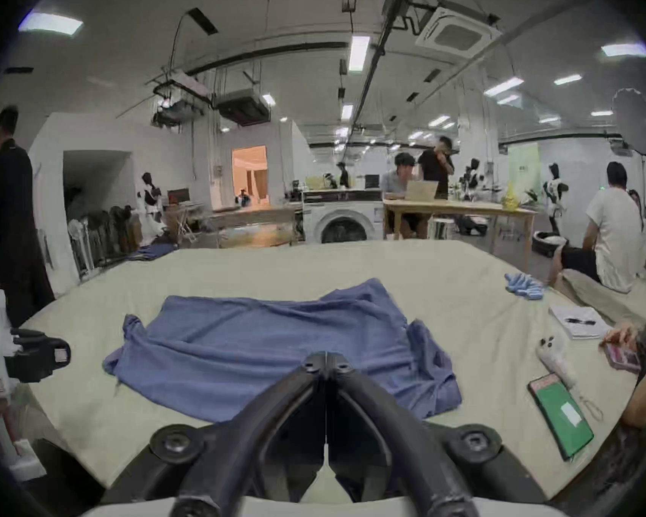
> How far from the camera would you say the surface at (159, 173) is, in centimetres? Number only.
413.3
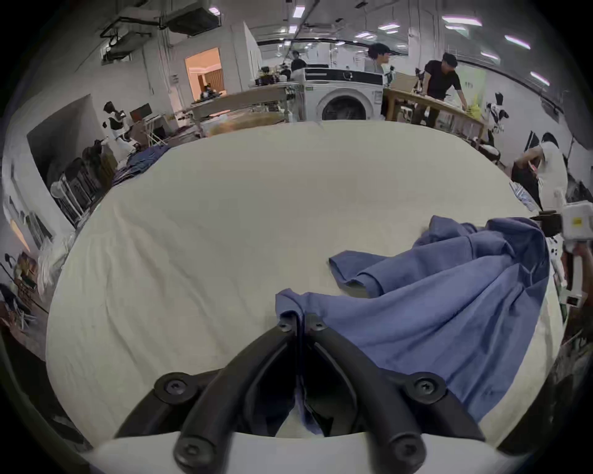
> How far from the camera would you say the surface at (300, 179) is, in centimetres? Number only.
35.6
